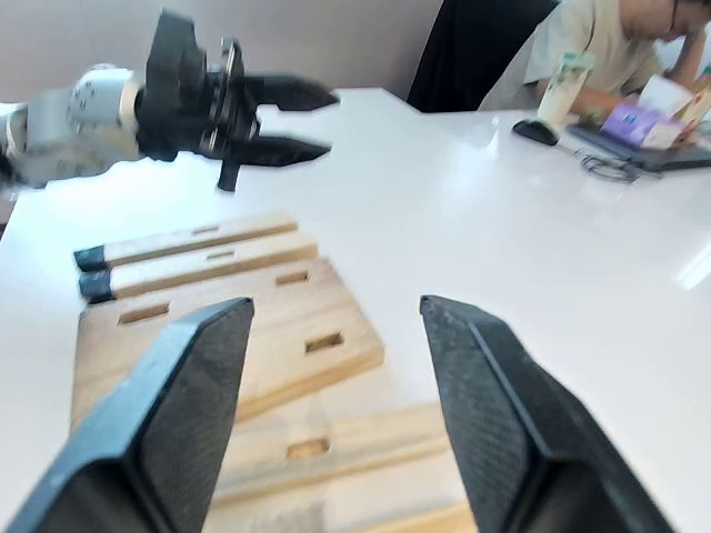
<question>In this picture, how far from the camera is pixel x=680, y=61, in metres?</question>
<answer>1.020</answer>
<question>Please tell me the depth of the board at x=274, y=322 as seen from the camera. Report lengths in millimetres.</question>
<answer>297</answer>
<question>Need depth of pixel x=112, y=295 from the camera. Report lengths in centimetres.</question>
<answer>31.3</answer>
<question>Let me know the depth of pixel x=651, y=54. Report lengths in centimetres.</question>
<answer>108.1</answer>
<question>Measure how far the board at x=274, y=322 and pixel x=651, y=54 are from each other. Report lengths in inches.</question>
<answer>60.5</answer>
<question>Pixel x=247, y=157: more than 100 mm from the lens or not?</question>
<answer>yes</answer>
